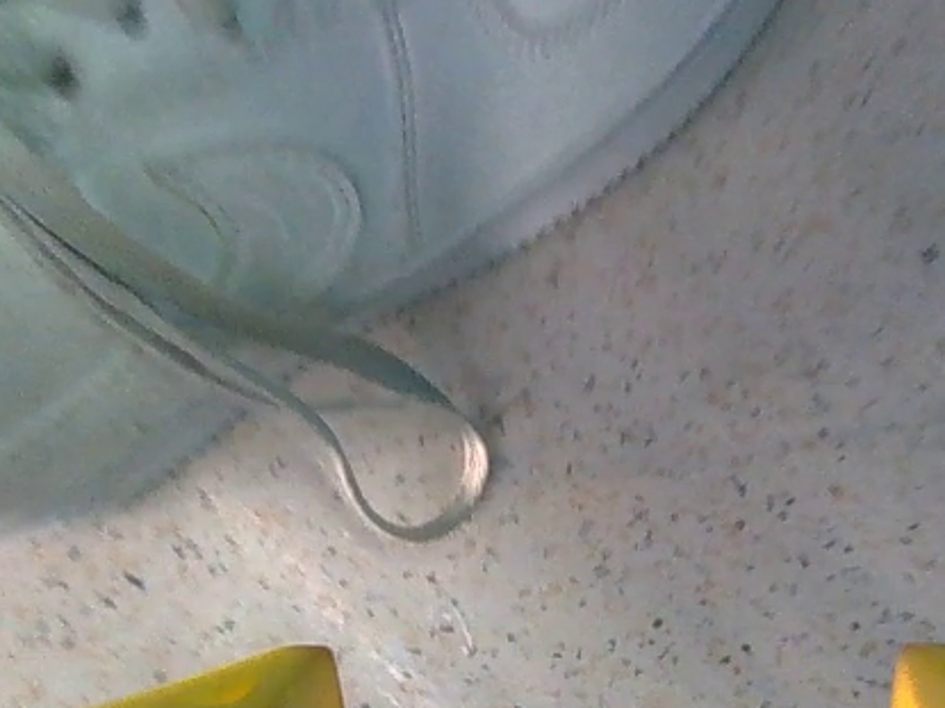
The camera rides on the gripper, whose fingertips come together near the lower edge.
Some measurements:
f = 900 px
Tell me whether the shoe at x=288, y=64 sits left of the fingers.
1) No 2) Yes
2
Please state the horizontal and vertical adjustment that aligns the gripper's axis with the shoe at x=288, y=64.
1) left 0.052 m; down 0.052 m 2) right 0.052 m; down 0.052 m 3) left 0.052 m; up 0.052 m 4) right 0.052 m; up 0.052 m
3
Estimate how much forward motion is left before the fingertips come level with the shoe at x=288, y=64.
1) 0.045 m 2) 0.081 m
2
